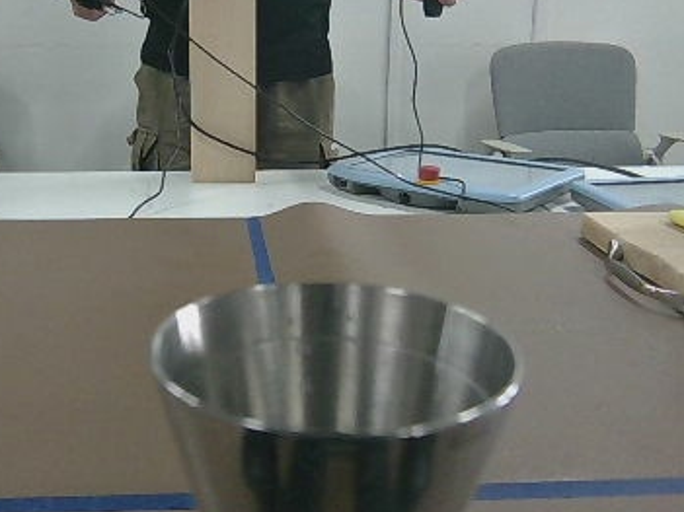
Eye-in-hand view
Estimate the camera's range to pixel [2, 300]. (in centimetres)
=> Roughly 51.3 cm from the viewpoint.
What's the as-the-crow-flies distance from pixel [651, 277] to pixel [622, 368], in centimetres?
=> Just about 14.0 cm.
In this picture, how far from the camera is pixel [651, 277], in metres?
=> The camera is 0.579 m from pixel [651, 277].
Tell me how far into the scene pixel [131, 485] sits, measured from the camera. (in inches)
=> Looks like 13.2 in.
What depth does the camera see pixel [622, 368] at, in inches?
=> 18.0 in from the camera.
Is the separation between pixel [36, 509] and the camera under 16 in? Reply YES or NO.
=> YES.
